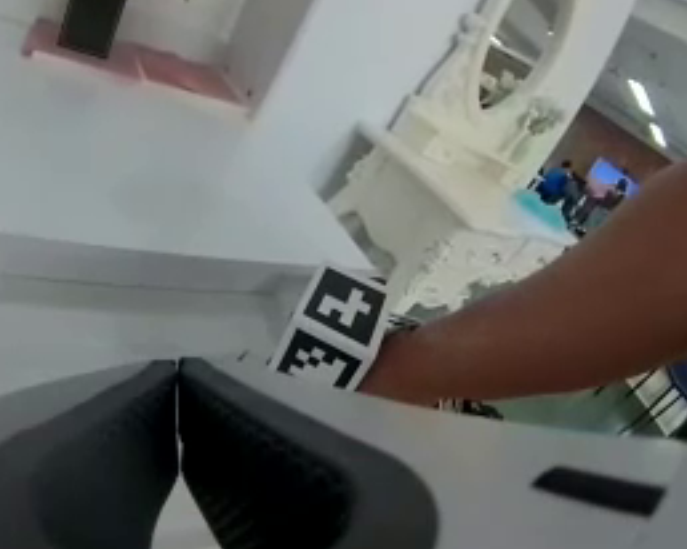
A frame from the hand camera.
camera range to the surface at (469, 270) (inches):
47.5
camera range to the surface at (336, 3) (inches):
33.1
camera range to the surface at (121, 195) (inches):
13.6
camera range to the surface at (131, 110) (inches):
18.4
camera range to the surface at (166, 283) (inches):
17.9
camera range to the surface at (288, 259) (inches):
17.6
